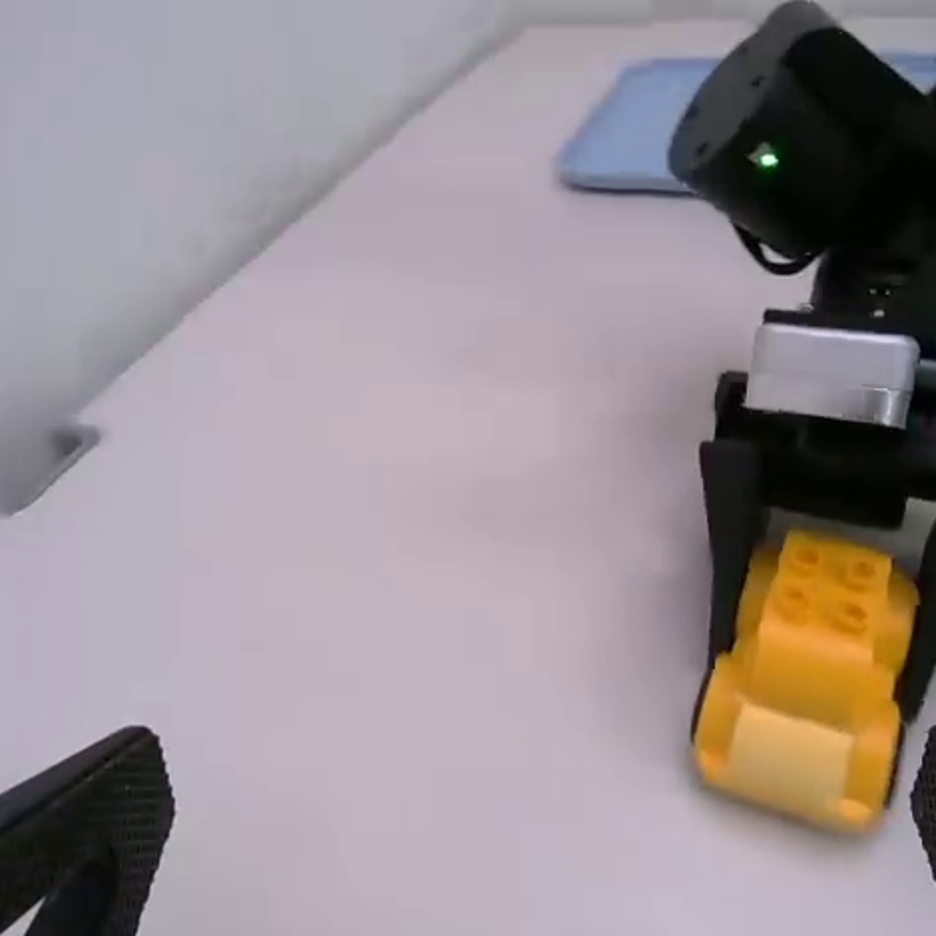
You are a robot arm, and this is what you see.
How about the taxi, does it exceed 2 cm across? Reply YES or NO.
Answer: YES
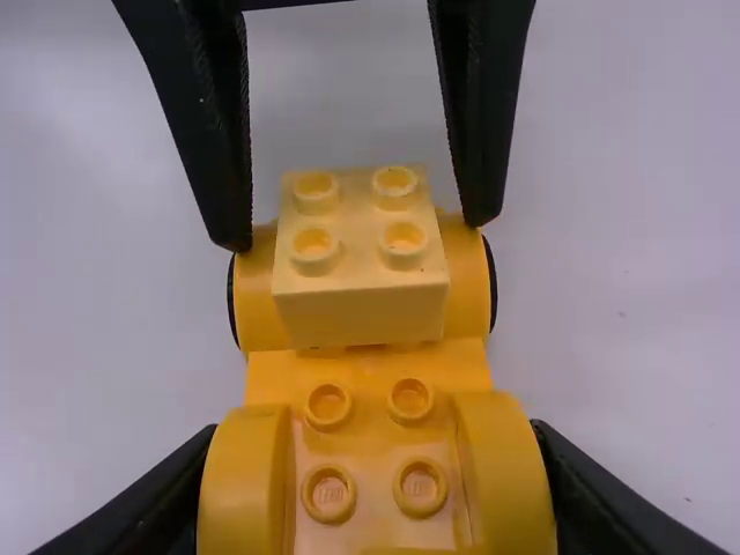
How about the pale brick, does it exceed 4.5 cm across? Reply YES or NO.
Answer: NO
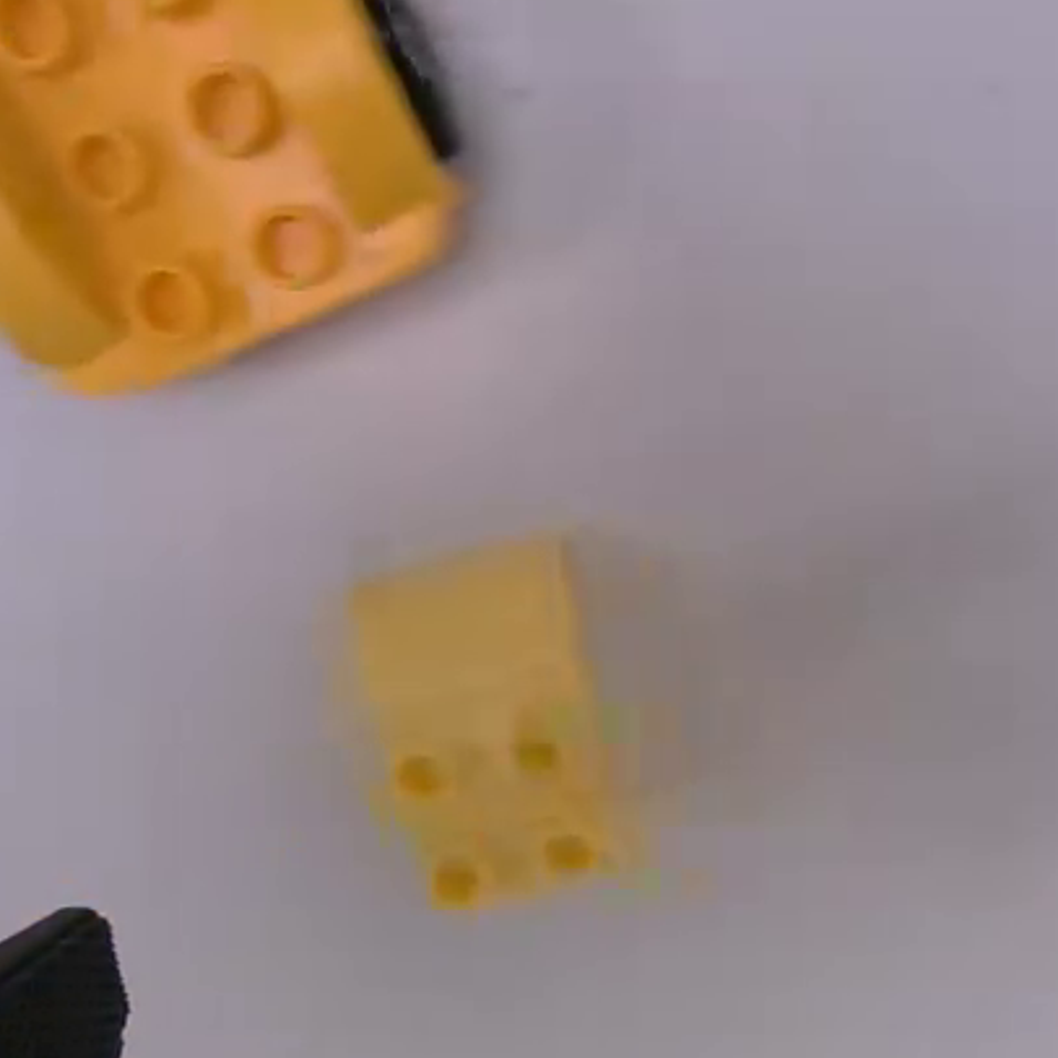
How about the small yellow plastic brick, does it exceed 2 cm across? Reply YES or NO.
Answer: YES
